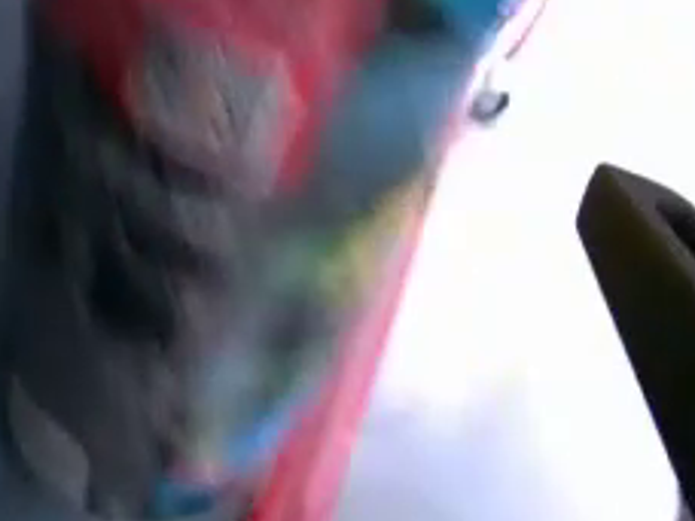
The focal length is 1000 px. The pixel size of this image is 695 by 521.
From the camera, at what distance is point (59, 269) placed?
0.17 m

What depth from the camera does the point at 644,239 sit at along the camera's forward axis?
0.12 meters

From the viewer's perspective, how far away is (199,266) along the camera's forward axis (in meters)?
0.17

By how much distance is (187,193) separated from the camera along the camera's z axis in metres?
0.15

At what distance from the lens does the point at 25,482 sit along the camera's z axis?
224mm

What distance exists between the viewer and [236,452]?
8.12 inches

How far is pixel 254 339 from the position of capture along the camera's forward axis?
0.18 metres
